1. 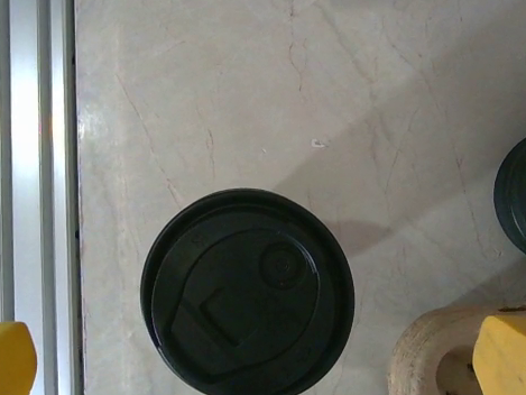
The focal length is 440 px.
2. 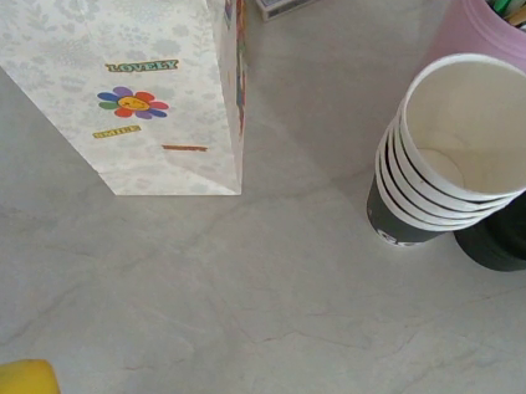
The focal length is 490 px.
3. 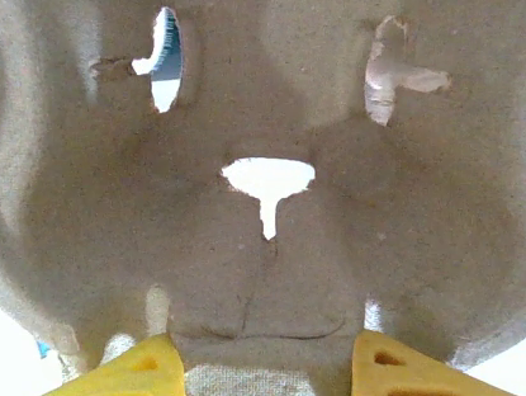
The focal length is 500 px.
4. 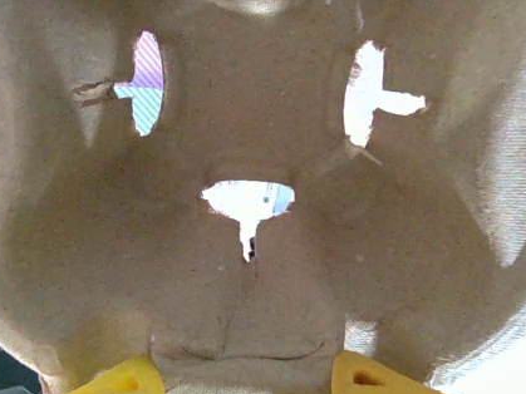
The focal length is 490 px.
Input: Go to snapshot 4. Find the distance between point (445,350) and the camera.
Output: About 8 cm from the camera.
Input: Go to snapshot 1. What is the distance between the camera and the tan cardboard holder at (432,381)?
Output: Looks like 21 cm.
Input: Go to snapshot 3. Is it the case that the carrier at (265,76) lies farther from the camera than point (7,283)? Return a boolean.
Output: true
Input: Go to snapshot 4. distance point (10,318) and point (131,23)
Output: Just about 6 cm.
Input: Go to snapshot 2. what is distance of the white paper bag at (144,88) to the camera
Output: Close to 27 cm.
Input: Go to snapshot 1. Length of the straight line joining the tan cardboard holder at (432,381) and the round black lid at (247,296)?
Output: Around 11 cm.
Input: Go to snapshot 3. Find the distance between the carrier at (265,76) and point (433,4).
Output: My estimate is 4 cm.
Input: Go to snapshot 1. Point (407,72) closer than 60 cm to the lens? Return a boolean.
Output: true
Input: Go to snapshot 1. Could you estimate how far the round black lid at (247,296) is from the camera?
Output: About 17 cm from the camera.
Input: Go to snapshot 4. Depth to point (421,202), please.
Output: Close to 10 cm.
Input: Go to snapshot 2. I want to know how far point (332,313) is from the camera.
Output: Roughly 40 cm.
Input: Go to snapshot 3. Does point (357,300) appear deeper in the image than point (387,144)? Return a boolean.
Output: false
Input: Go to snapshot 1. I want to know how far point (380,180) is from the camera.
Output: Approximately 29 cm.
